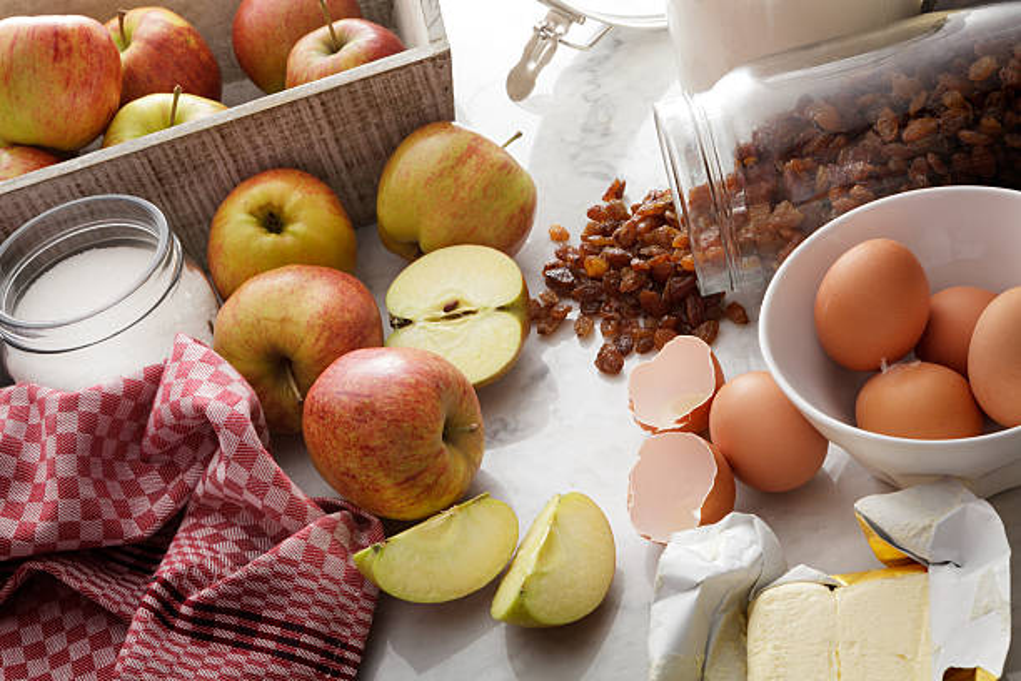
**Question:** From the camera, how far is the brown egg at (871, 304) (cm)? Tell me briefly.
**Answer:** Looks like 58.7 centimetres.

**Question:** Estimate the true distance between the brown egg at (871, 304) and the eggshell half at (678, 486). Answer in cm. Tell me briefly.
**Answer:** About 11.1 centimetres apart.

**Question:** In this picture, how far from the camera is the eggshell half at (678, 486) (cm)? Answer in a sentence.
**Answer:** That's 63.1 centimetres.

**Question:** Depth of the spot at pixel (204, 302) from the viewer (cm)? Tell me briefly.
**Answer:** Maybe 73.2 centimetres.

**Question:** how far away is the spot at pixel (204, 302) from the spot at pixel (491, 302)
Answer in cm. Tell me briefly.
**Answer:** 13.8 centimetres

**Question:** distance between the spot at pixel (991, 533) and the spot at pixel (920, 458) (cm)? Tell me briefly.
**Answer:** About 3.7 centimetres, straight-line.

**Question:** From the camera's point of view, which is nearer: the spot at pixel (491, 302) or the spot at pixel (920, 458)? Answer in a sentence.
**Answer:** The nearer one is the spot at pixel (920, 458).

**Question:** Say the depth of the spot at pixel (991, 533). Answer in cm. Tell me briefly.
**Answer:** Somewhere near 55.5 centimetres.

